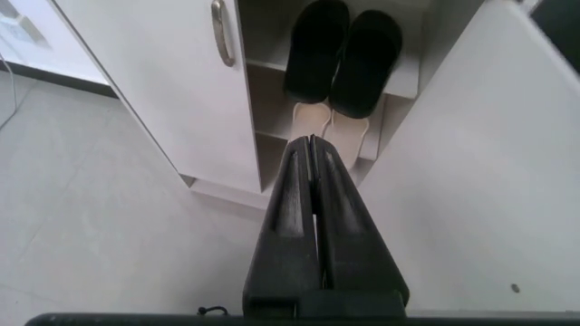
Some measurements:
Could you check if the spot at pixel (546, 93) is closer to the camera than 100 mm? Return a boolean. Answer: false
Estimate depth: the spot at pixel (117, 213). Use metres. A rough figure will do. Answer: 1.06
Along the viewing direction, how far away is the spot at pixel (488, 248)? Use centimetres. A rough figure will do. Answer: 35
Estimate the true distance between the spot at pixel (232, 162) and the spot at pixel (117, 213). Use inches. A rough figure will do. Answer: 22
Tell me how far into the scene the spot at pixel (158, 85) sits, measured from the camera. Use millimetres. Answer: 553
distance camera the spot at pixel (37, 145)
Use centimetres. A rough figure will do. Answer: 116
